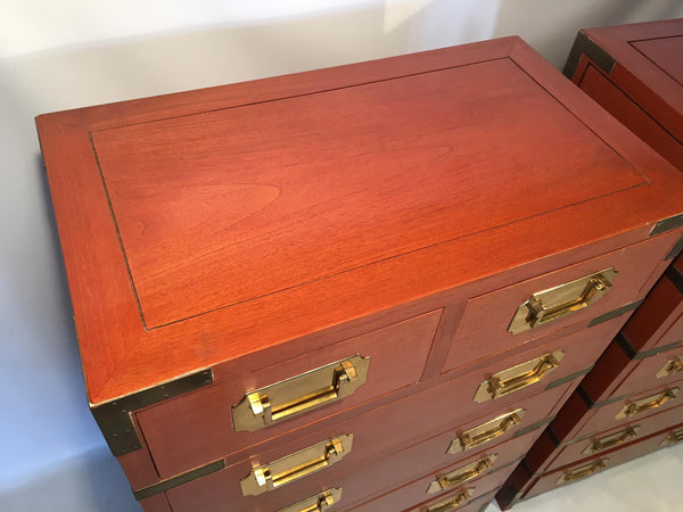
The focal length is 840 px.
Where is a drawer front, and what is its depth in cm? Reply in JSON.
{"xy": [219, 401], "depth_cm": 71.8}
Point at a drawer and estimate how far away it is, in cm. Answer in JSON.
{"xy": [398, 436], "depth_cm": 92.5}
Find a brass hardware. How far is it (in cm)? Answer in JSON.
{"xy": [299, 394], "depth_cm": 76.3}
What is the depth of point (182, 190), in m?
0.782
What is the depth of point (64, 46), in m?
0.872
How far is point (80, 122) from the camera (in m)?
0.831
